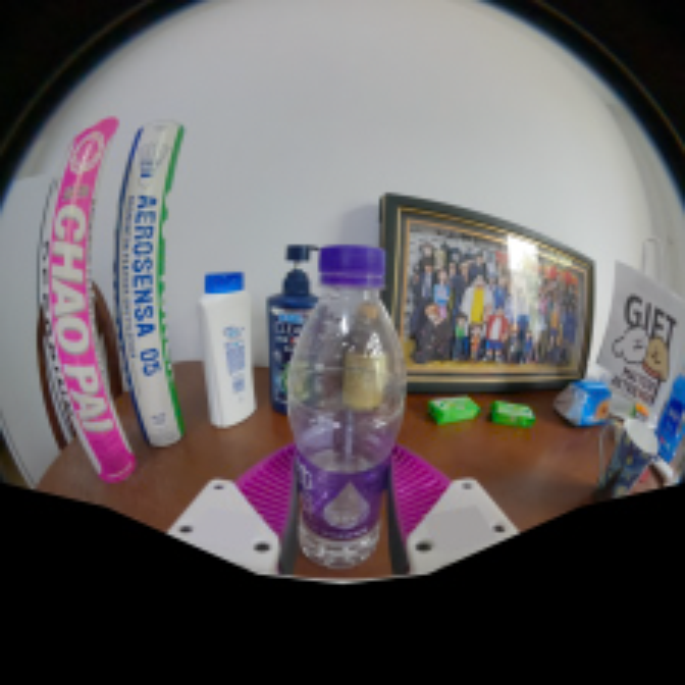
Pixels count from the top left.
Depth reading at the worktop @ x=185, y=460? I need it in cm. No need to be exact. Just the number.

25

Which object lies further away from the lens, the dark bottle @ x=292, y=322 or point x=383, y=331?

dark bottle @ x=292, y=322

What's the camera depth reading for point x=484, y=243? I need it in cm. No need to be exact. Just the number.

44

